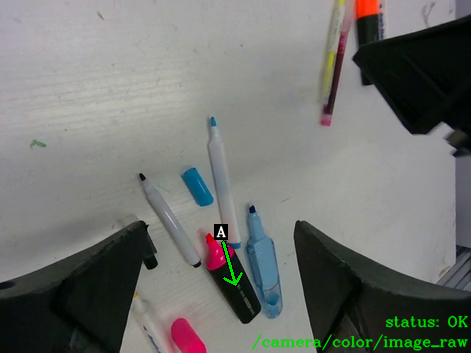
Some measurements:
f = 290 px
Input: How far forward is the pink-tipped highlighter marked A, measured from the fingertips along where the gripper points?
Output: Roughly 1.4 cm
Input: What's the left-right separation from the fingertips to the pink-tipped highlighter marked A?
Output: 0.4 cm to the right
